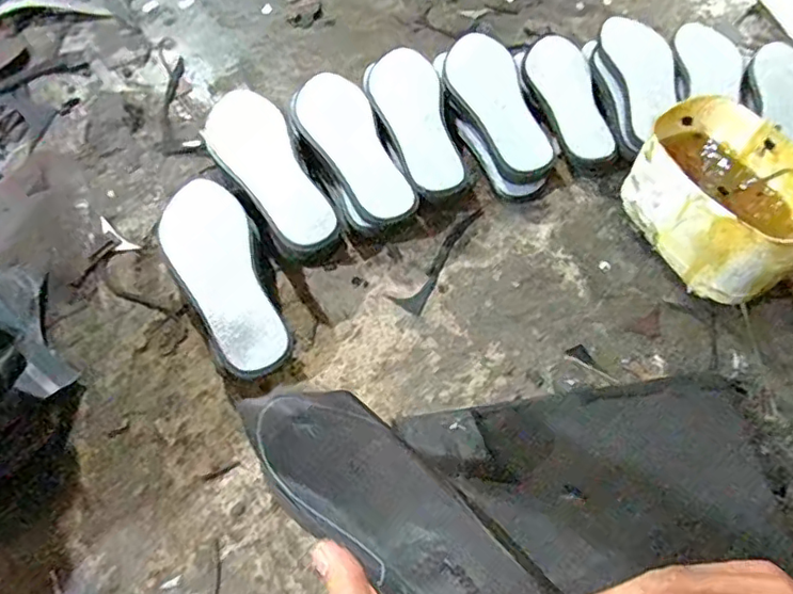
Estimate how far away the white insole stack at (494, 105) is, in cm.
78.7
